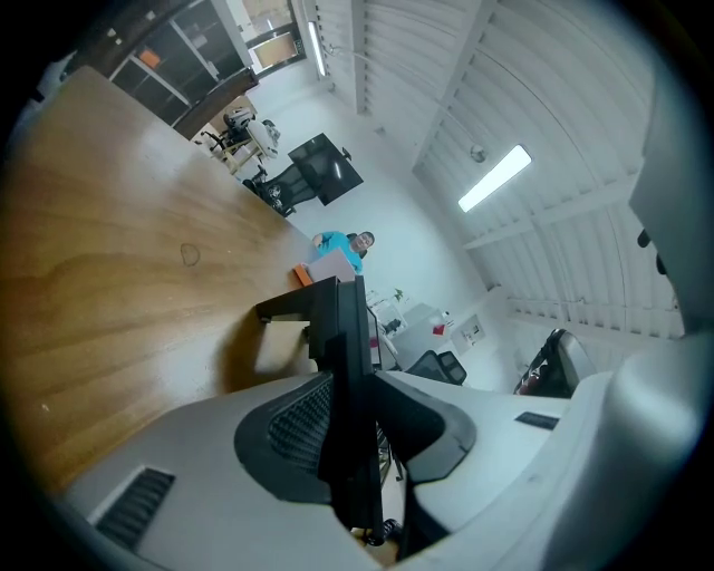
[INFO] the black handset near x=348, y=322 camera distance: 0.4 ft
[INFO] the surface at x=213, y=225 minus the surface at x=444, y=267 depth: -9.6 ft
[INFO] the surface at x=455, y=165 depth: 6.6 ft
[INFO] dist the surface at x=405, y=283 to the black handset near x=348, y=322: 10.3 ft
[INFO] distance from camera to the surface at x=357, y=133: 9.5 ft
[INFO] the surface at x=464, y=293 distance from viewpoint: 10.2 ft
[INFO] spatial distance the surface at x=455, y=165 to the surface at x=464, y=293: 7.9 ft
